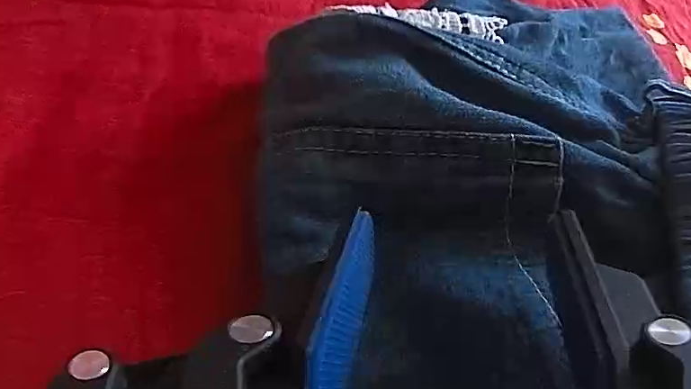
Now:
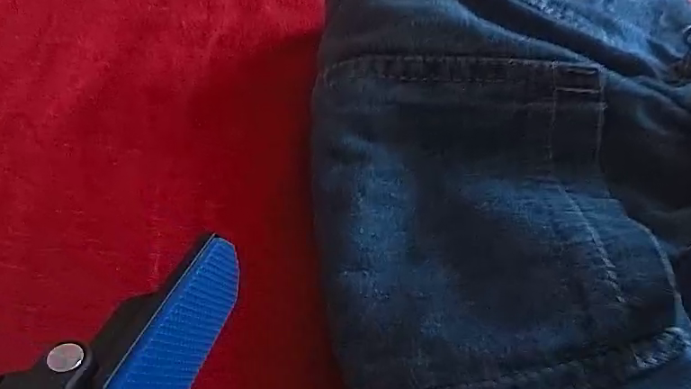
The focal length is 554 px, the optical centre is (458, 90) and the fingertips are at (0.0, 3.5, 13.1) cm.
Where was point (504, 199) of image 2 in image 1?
[464, 282]
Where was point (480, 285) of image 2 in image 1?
[445, 373]
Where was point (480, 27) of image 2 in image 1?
[434, 97]
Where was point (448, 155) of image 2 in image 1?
[404, 232]
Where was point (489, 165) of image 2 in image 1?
[446, 240]
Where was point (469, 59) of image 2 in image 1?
[423, 133]
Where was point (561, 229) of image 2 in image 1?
[524, 314]
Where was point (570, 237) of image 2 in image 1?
[534, 323]
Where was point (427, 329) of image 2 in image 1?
out of view
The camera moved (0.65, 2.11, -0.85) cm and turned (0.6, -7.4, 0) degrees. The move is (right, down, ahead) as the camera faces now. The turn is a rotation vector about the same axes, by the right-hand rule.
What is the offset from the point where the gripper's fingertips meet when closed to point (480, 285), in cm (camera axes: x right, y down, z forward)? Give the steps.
Same point in image 1: (445, 373)
Lens distortion: too large to triangulate
Depth ~ 11.9 cm
Right of the camera ~ 0.5 cm
Down from the camera ~ 4.4 cm
From the fingertips = (right, down, depth) - fingertips = (0.5, 4.4, 11.9) - (0.0, 3.5, 13.1) = (0.5, 0.9, -1.2) cm
Is that point where the fingertips would close? yes
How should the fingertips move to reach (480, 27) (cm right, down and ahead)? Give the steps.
Same point in image 1: (434, 97)
Lens distortion: small
Without the rotation = (434, 97) rotated by (-0.6, 7.4, 0) degrees = (506, 103)
Disparity in y = 103 - 27 = 76 px
Pixels from centre = 103 - 90 = 13 px
Depth = (focal length * move down - pixels from centre * move ahead) / disparity = (554 * 2.11 - 13 * (-0.85)) / 76 = (1168.94 - (-11.05)) / 76 = 1179.99 / 76 = 15.5 cm
Right of the camera = (x - centre x) * depth / focal length = (480 - 458) * 15.5 / 554 = 0.6 cm
Down from the camera = (y - centre y) * depth / focal length = (27 - 90) * 15.5 / 554 = -1.8 cm
From the fingertips = (right, down, depth) - fingertips = (0.6, -1.8, 15.5) - (0.0, 3.5, 13.1) = (0.6, -5.3, 2.4) cm
Is that point where the fingertips would close? no
